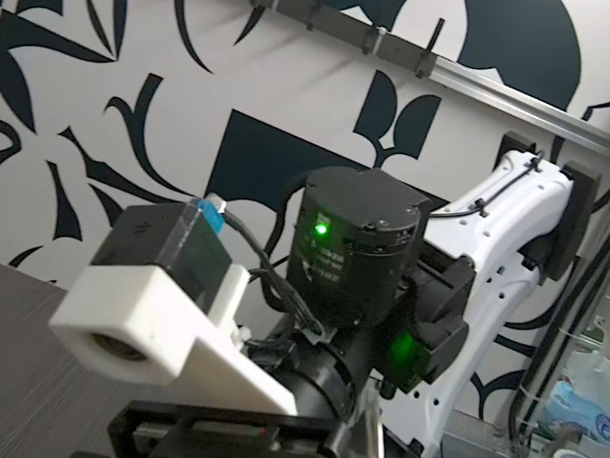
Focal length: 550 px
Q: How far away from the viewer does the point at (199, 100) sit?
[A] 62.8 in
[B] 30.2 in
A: [B]
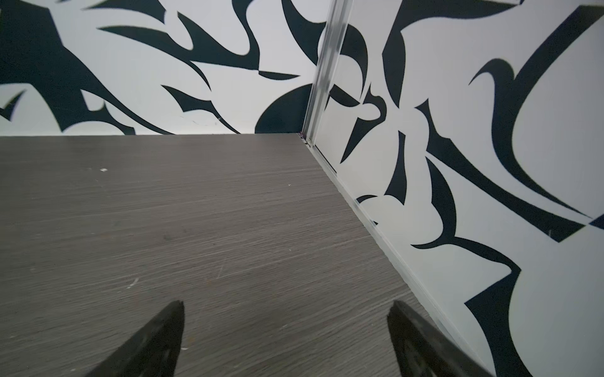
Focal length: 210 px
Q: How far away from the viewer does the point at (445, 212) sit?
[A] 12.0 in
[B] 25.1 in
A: [A]
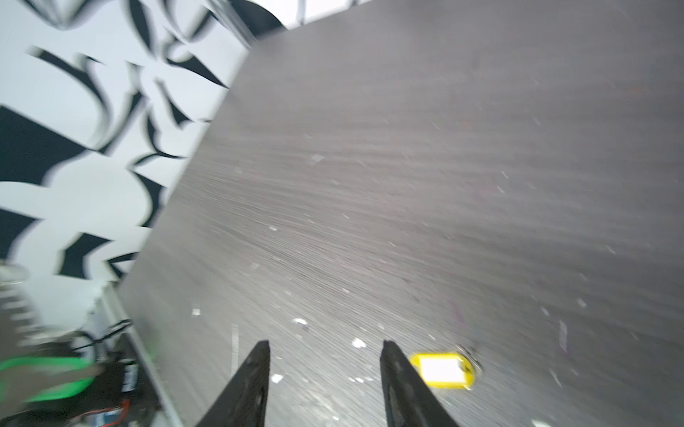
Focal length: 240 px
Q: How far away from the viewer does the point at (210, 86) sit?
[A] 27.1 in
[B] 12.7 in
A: [A]
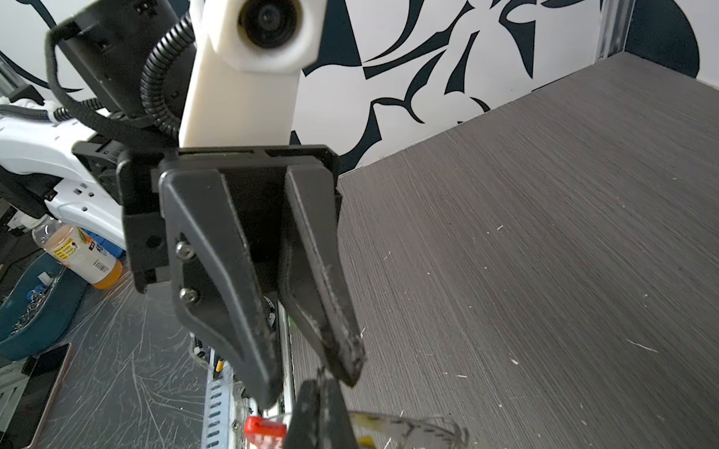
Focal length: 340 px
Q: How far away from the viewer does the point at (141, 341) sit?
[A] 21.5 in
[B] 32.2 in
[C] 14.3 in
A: [A]
